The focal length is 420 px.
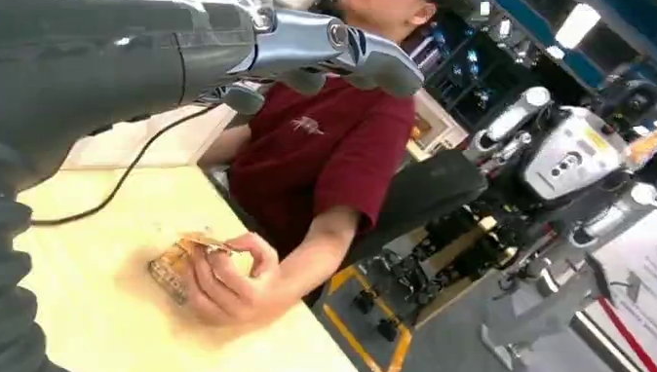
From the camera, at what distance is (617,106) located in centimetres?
167.3

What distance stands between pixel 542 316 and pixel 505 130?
183.7 cm

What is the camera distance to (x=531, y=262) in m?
1.867

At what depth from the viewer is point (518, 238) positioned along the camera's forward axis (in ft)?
5.969

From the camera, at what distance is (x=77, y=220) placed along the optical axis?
390 millimetres

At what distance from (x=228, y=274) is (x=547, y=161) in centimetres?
162.3

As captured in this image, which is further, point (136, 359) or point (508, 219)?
point (508, 219)

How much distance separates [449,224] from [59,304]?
184.5cm

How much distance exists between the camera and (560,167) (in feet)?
5.500

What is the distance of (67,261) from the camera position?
0.353 metres

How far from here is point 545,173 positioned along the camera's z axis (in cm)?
169.6

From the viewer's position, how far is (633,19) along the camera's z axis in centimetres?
312.4

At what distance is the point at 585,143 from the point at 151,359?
5.760 ft

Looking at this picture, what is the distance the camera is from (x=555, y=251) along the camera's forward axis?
1778 millimetres

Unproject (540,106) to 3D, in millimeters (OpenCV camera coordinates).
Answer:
(875, -329, 1744)

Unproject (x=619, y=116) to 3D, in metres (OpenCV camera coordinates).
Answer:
(1.145, -0.275, 1.663)

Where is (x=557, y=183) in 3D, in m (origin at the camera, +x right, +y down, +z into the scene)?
(0.910, -0.010, 1.685)

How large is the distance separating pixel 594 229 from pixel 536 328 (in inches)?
64.63

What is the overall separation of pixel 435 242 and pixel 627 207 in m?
0.786
